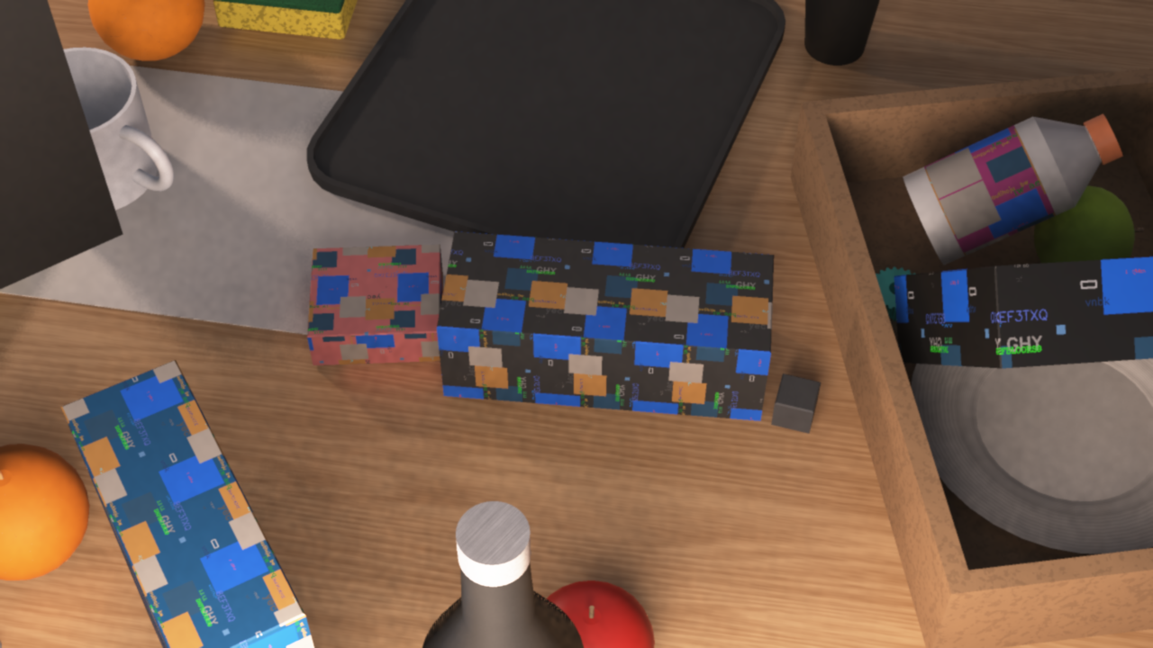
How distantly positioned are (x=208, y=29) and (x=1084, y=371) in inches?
27.41

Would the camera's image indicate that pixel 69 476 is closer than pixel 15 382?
Yes

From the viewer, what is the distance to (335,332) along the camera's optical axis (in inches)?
42.60

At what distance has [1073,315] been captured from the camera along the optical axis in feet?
3.013

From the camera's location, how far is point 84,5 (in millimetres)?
1320

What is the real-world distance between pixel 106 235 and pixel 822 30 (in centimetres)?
53.8

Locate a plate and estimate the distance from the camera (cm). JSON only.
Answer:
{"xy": [1047, 448], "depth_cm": 105.9}

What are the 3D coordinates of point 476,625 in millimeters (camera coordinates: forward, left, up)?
(718, 42, -128)

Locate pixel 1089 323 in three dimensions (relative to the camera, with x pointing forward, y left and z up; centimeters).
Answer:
(92.0, -27.9, 0.0)

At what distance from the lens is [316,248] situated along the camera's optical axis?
1.125m

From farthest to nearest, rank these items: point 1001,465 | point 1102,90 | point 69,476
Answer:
point 1102,90 > point 1001,465 > point 69,476

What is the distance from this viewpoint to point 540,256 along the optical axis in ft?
3.499

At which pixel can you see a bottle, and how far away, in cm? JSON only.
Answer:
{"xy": [1008, 182], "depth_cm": 106.9}

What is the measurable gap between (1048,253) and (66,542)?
2.118 feet

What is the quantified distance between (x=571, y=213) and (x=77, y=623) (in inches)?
16.87

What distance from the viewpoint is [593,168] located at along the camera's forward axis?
120.9 centimetres

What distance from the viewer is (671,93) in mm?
1255

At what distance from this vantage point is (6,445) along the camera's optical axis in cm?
99.2

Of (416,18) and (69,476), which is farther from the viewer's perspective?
(416,18)
